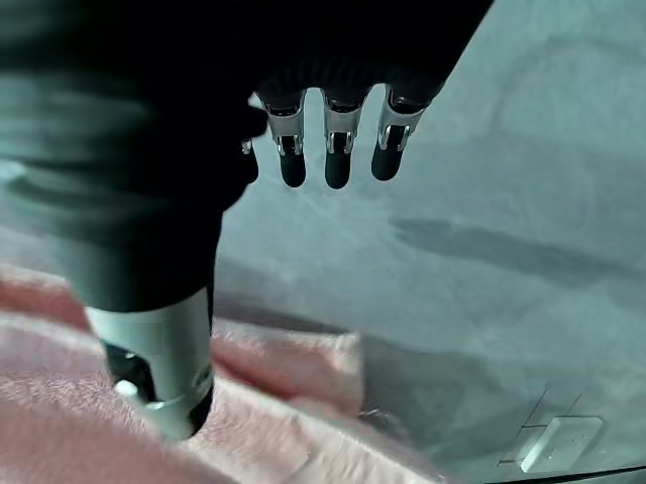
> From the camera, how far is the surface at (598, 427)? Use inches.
The depth is 16.6 in.
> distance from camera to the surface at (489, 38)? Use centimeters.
Somewhere near 20.6 cm.
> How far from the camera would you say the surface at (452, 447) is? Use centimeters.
37.3 cm.
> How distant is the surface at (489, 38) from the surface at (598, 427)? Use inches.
Just about 20.1 in.
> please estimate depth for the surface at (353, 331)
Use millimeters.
That's 277 mm.
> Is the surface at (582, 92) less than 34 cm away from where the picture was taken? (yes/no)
yes
